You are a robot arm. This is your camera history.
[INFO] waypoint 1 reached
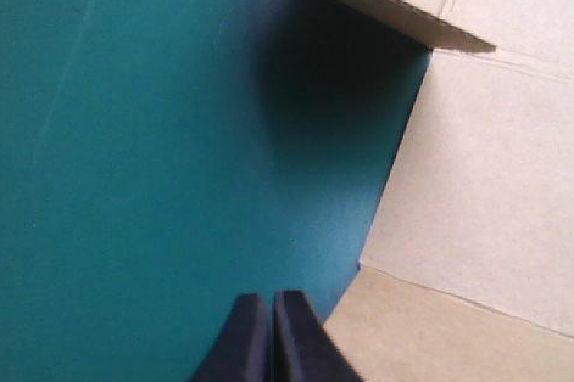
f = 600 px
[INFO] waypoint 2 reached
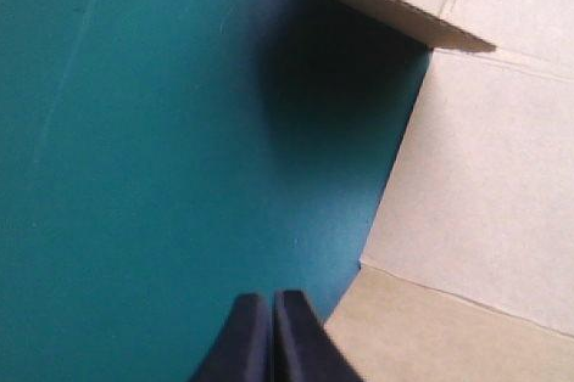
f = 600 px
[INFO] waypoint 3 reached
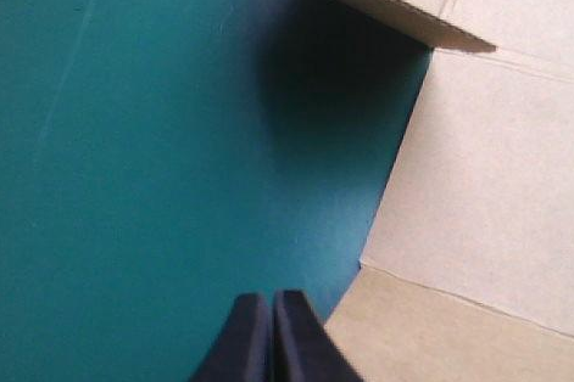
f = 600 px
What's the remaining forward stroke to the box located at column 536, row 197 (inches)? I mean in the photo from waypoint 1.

Approximately 3.9 in

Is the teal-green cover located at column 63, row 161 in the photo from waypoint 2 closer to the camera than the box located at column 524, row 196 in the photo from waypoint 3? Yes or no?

No

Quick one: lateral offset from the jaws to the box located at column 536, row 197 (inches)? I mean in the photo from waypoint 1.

3.8 in to the right

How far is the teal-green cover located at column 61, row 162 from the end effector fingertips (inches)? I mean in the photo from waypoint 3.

Approximately 6.6 in

